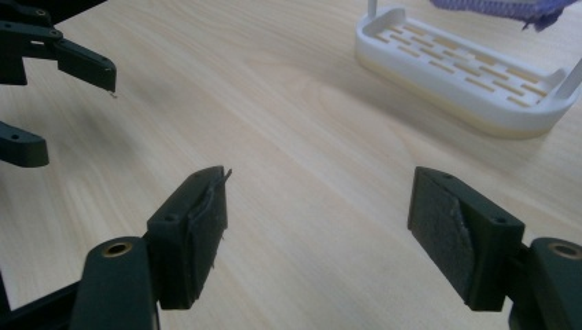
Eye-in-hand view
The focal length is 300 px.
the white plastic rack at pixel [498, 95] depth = 20.9 centimeters
